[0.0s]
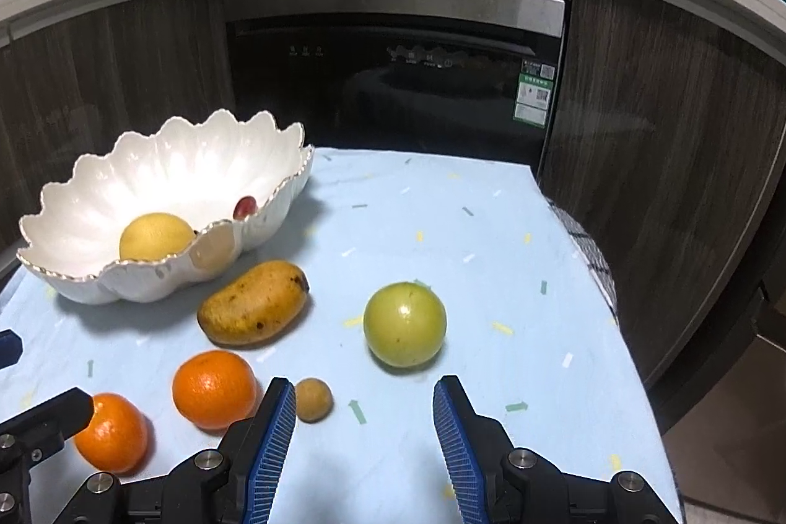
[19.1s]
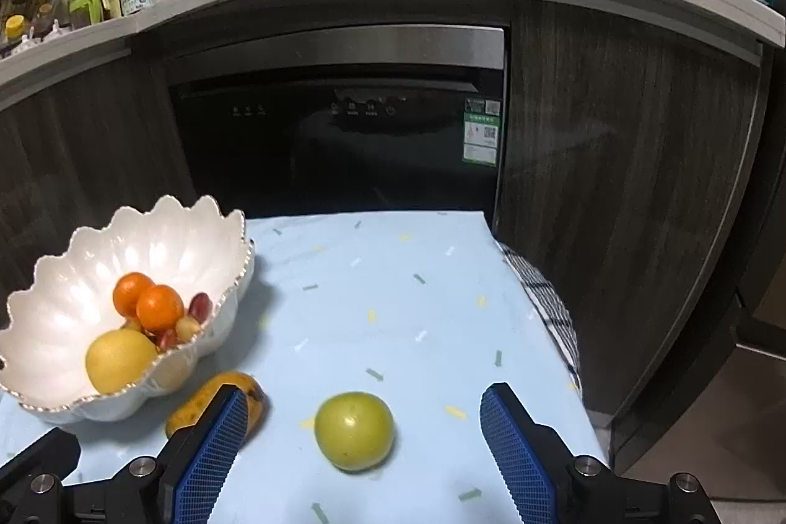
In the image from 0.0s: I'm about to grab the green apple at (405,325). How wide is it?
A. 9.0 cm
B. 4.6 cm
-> B
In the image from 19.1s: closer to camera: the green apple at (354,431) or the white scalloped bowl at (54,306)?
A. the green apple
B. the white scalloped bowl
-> A
